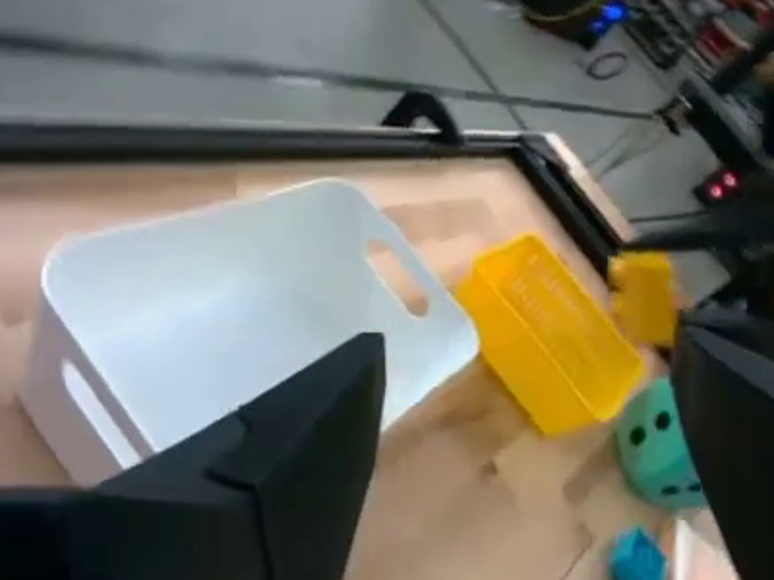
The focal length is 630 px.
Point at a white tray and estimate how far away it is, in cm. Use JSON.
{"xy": [217, 327], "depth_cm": 35.6}
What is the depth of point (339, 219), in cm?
39.2
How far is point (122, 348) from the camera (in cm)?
31.5
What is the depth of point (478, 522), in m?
0.391
